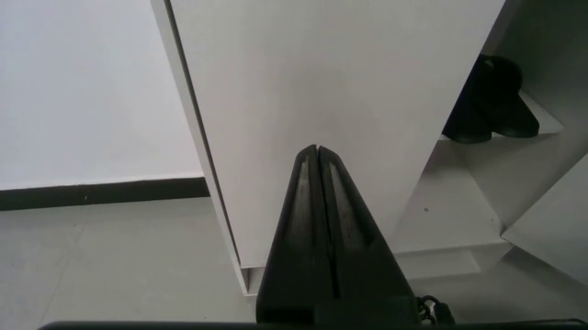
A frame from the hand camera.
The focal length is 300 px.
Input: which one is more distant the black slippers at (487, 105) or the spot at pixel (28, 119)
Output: It's the spot at pixel (28, 119).
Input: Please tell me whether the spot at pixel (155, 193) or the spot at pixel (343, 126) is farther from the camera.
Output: The farther one is the spot at pixel (155, 193).
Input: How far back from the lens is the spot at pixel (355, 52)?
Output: Depth: 9.3 inches.
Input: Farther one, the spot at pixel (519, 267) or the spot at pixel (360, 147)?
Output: The spot at pixel (519, 267) is farther.
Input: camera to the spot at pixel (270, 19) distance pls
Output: Roughly 8.3 inches.
